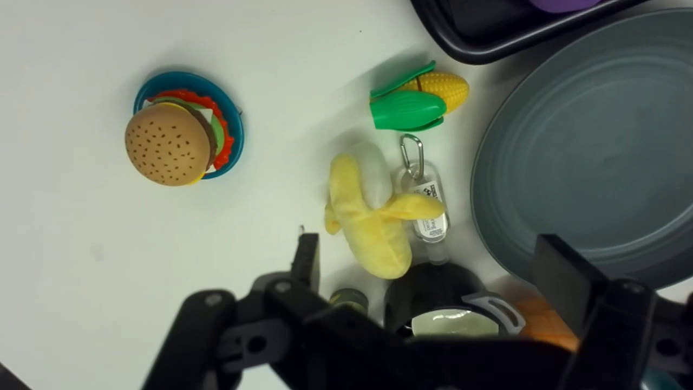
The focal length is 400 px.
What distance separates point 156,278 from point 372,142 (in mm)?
293

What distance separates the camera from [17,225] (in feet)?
1.397

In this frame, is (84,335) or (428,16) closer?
(428,16)

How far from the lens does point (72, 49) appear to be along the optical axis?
335 mm

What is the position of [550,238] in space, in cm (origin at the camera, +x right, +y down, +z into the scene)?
(7.6, 1.6, 14.9)

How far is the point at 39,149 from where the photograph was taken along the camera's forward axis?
1.251ft

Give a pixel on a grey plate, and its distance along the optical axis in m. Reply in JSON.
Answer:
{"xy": [600, 157], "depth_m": 0.352}

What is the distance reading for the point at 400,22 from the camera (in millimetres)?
311

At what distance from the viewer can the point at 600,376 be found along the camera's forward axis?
7.4 cm

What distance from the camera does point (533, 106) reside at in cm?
32.6

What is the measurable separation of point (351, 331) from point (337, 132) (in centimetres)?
28.0

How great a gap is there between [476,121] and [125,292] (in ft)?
1.402

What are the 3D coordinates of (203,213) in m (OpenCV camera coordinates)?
(-0.147, 0.017, 0.404)

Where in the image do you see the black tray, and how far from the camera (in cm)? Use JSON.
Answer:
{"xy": [489, 27], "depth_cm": 30.2}

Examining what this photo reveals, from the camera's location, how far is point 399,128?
12.50 inches

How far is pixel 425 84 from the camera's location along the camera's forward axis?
299 millimetres

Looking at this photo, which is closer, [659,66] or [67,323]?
[659,66]

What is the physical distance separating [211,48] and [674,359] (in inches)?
13.46

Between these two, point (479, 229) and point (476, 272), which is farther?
point (476, 272)
